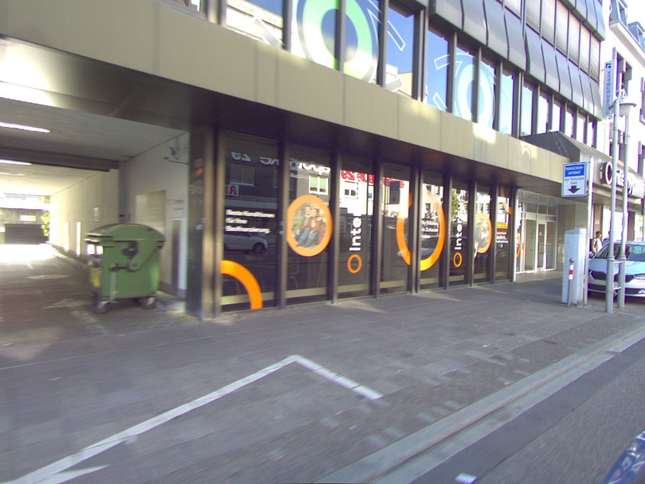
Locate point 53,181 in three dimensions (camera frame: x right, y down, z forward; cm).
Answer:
(-1090, -236, 1633)

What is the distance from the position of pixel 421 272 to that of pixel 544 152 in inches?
179

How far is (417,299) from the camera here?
337 inches

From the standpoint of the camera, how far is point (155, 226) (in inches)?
271

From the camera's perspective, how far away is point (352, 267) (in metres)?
9.39

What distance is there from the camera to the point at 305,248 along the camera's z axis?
7597 mm

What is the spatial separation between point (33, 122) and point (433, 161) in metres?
7.73

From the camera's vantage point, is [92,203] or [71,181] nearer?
[92,203]

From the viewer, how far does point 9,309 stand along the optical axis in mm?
6560

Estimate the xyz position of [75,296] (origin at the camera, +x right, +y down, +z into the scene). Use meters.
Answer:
(-4.84, 1.02, 7.92)

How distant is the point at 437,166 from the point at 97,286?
785 centimetres

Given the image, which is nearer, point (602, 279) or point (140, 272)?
point (140, 272)

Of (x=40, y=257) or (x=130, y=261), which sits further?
(x=40, y=257)

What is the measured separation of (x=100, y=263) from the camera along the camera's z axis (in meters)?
6.57

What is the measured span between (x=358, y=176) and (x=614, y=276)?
5666 millimetres

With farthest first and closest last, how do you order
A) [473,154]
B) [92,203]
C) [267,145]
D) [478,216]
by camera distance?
[92,203], [478,216], [473,154], [267,145]

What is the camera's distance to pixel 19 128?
7.19 metres

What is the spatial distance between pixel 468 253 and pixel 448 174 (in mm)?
2317

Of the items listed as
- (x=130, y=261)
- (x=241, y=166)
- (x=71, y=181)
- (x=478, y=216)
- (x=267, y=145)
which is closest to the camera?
(x=130, y=261)

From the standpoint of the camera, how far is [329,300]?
789cm

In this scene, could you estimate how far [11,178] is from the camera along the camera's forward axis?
15.4 meters

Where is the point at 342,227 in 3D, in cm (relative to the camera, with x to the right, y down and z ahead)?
(49, -33, 956)

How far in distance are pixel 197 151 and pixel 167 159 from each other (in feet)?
5.39
